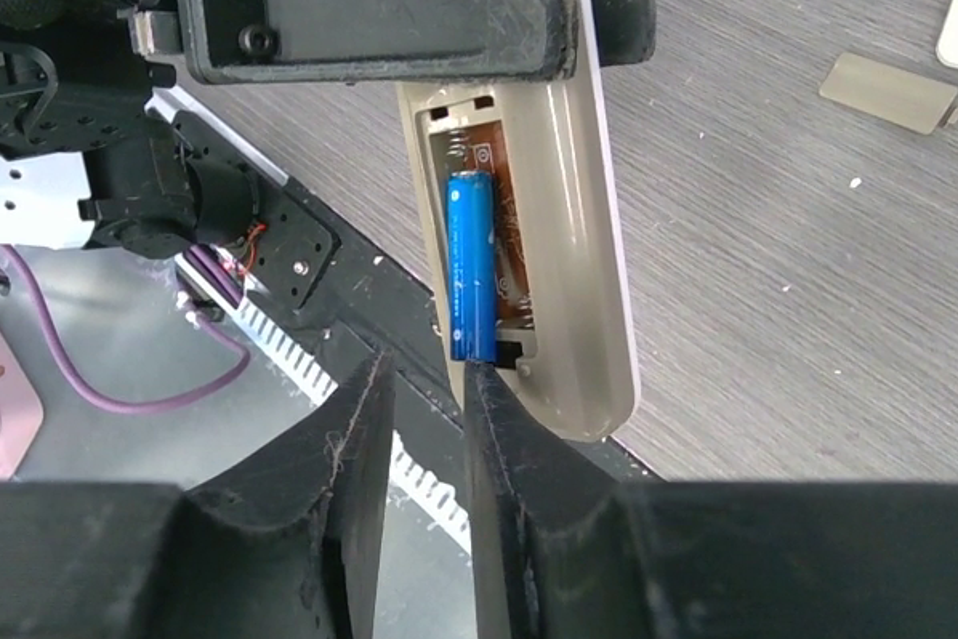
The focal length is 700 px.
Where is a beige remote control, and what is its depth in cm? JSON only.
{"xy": [580, 263], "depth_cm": 14.0}
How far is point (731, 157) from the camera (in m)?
0.377
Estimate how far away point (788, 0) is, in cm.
35.9
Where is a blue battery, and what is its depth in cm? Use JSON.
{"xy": [470, 266], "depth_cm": 15.2}
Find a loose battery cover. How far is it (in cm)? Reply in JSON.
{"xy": [889, 88], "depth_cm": 33.8}
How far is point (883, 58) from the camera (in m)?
0.340
